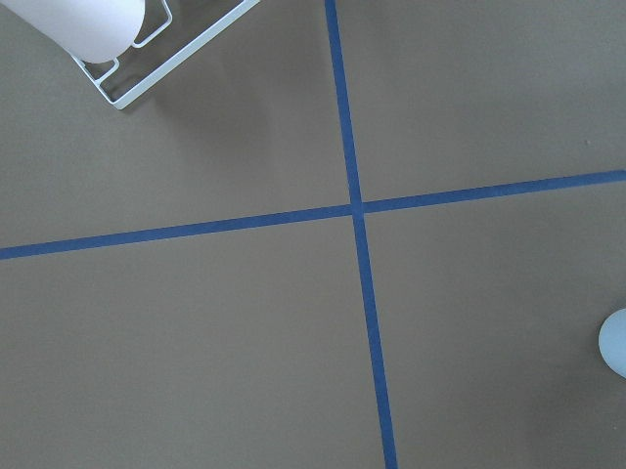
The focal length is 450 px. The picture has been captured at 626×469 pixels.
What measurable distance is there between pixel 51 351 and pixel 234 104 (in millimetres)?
274

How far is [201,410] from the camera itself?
389 millimetres

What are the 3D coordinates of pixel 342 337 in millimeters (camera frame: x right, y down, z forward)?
(25, 86, 389)

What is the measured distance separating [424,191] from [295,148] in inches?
4.73

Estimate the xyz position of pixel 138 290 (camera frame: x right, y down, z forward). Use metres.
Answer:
(-0.155, 0.047, 0.402)

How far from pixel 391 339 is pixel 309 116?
0.21 meters

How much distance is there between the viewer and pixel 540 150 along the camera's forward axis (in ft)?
1.30

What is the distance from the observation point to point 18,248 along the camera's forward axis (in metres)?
0.41

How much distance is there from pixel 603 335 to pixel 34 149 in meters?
0.52

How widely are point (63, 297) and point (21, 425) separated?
0.383ft

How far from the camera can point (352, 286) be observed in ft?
1.29

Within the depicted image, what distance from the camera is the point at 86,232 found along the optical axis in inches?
16.11

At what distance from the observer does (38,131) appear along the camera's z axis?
42.1 centimetres

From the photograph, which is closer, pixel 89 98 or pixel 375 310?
pixel 375 310

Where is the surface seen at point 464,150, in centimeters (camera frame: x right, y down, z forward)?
(13.2, -7.6, 39.9)

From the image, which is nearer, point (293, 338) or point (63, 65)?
point (293, 338)

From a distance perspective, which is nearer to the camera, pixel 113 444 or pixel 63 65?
pixel 113 444

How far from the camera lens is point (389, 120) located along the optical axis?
0.41 m

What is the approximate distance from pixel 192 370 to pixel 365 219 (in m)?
0.20

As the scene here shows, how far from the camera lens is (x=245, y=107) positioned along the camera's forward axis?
413 mm

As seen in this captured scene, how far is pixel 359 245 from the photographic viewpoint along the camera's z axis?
1.299 feet
